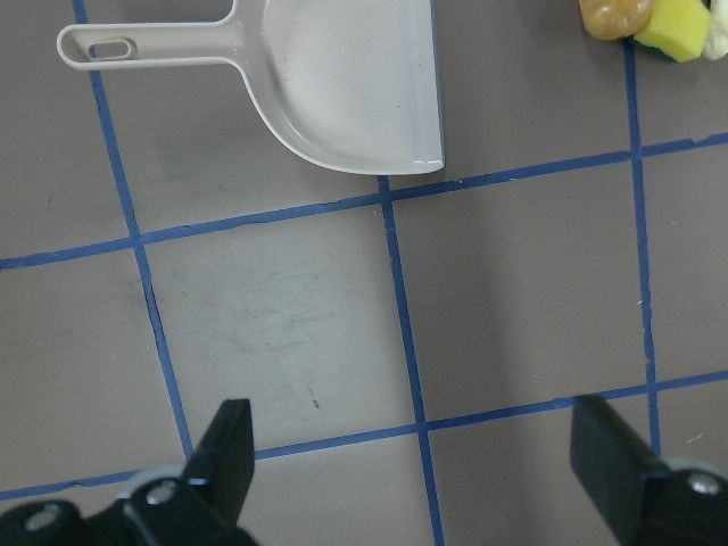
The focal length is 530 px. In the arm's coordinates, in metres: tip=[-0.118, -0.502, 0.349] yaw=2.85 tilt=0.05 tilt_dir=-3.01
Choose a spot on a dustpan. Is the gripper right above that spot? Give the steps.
Dustpan: at (341, 81)
Spot straight below the gripper: (377, 244)
Gap right in the image ≈ -0.030 m
Gap up in the image ≈ 0.148 m
Image right, in the arm's axes = (cos(yaw), sin(yaw)) = (cos(2.85), sin(2.85)) = (-0.958, 0.287)
Image up, in the arm's axes = (-sin(yaw), cos(yaw)) = (-0.287, -0.958)
Move = gap right × image right + gap up × image up = -0.030 × (-0.958, 0.287) + 0.148 × (-0.287, -0.958) = (-0.014, -0.150) m
Goal = tip + move = (-0.118, -0.502) + (-0.014, -0.150) = (-0.132, -0.652) m
Length of the move = √((-0.014)² + (-0.150)²) = 0.151 m
Lined up (within 0.02 m)? 0.151 ≥ 0.02, so no
